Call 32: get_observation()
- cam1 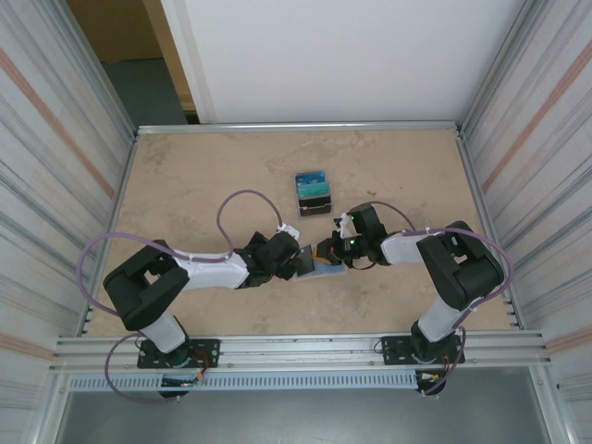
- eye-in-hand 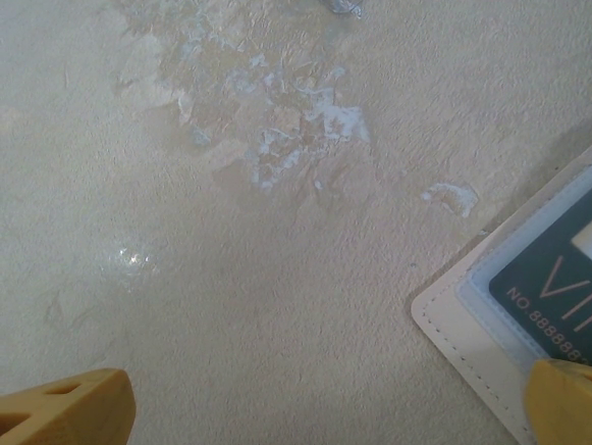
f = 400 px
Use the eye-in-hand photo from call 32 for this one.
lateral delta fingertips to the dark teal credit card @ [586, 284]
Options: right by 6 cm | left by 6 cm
right by 6 cm
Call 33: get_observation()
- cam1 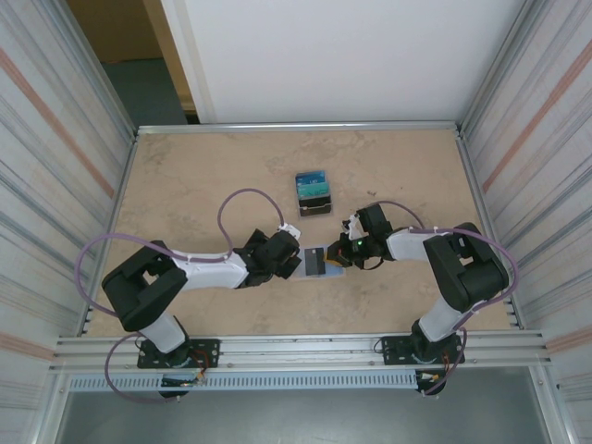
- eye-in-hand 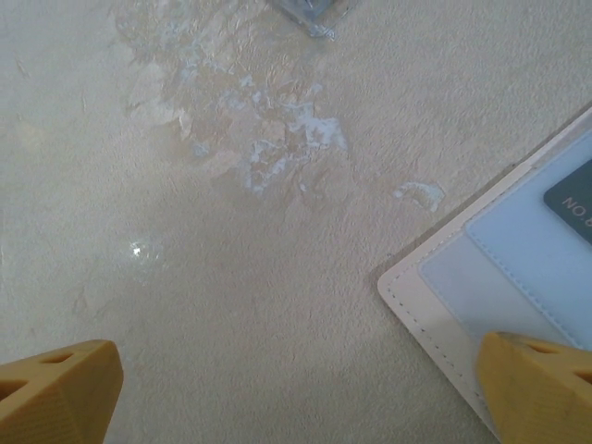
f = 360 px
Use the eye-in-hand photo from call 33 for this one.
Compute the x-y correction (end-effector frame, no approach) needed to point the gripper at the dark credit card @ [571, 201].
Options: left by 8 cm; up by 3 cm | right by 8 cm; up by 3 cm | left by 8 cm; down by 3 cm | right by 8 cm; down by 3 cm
right by 8 cm; up by 3 cm
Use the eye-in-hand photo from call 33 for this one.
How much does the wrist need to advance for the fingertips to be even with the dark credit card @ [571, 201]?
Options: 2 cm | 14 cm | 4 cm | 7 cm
2 cm
